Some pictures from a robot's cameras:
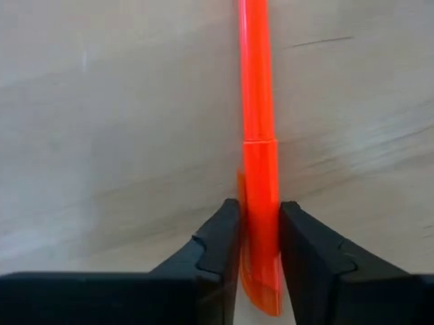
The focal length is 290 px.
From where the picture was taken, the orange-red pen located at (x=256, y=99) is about 3.9 inches away.
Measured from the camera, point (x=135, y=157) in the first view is 4.5 inches away.
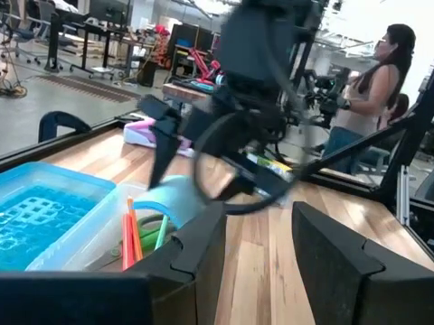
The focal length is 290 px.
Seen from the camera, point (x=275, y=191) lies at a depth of 12.3 inches.
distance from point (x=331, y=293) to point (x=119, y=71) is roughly 208.7 inches
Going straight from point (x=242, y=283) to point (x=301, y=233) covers 11.1 inches.
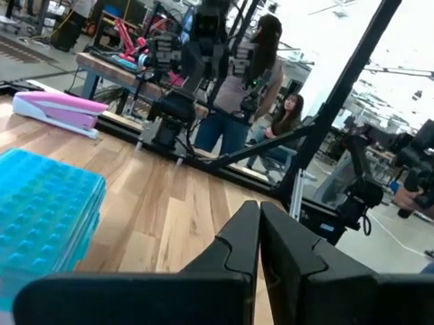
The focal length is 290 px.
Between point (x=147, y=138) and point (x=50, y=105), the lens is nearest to point (x=50, y=105).
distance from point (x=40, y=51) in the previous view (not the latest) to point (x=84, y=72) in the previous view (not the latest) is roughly 26.6 inches
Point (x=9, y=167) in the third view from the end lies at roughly 4.7 inches from the camera.
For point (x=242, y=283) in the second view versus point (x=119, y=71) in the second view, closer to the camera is point (x=242, y=283) in the second view.
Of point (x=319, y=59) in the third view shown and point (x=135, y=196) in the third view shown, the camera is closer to point (x=135, y=196) in the third view shown.
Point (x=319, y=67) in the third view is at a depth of 167.1 inches.
